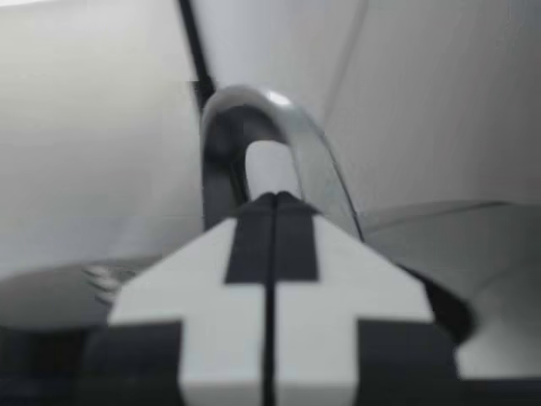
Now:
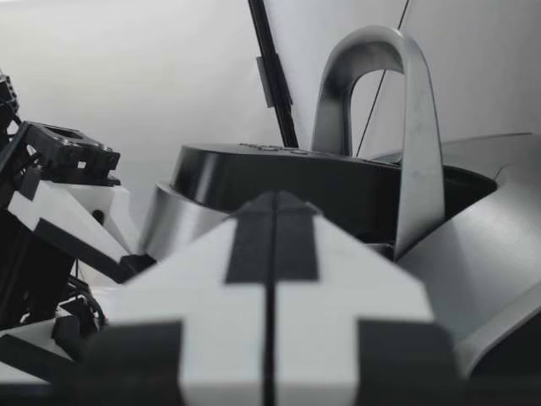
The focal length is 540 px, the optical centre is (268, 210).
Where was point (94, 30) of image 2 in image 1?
out of view
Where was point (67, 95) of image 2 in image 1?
out of view
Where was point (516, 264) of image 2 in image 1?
out of view
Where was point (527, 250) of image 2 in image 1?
out of view
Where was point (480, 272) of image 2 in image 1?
out of view
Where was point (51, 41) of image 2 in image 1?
out of view
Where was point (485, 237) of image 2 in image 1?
out of view
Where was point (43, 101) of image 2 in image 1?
out of view
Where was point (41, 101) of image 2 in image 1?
out of view
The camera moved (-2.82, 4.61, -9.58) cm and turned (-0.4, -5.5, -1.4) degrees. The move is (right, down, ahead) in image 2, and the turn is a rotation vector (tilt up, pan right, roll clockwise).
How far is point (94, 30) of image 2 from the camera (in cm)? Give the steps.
Same point in image 1: out of view, so can't triangulate
Depth by eye ≈ 89.4 cm
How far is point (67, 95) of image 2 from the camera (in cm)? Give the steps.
Same point in image 1: out of view, so can't triangulate
Depth by eye ≈ 93.3 cm
